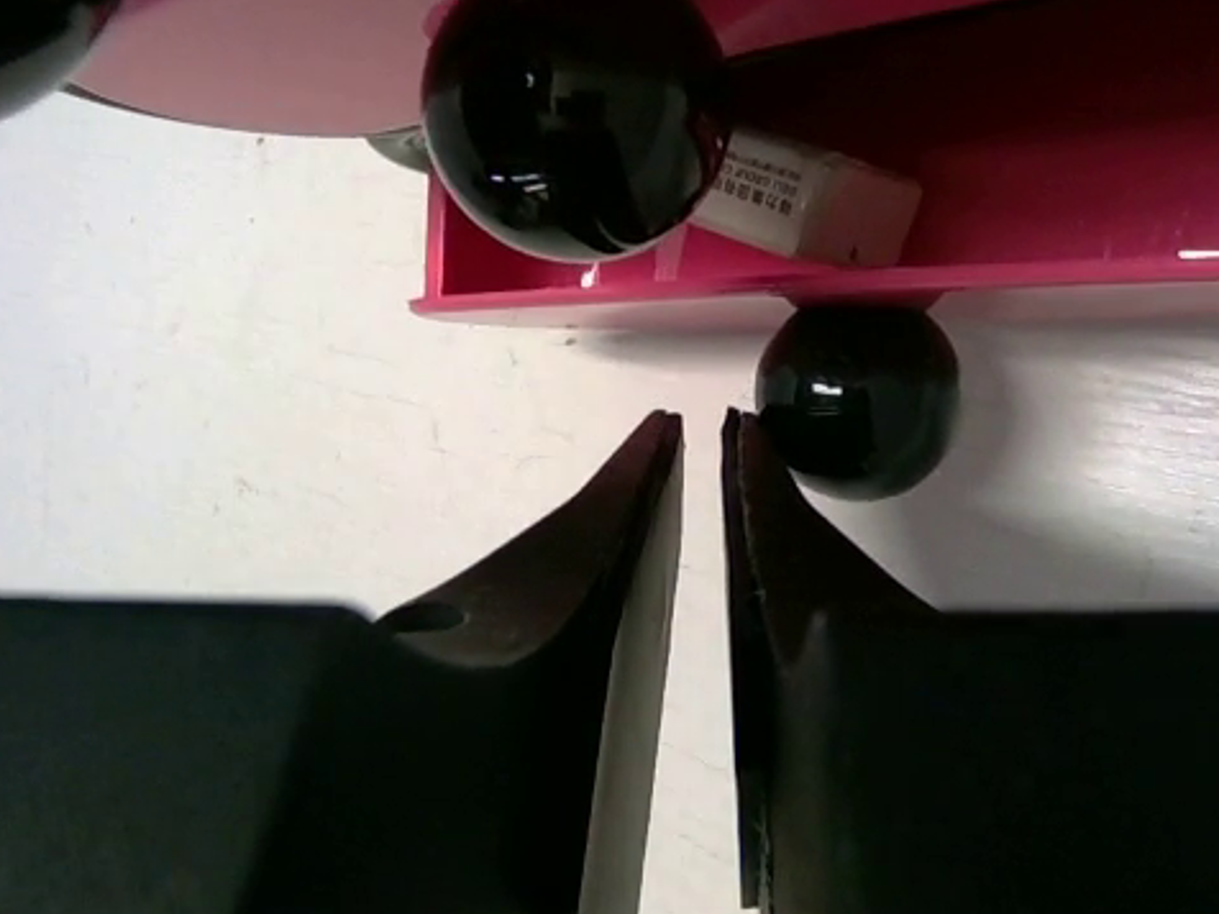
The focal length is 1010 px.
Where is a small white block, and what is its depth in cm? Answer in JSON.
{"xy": [810, 198], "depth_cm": 14.3}
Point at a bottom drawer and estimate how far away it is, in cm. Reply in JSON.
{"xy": [1130, 134], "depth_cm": 14.9}
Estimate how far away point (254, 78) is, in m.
0.135
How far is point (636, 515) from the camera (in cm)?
10.4
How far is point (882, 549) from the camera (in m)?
0.183
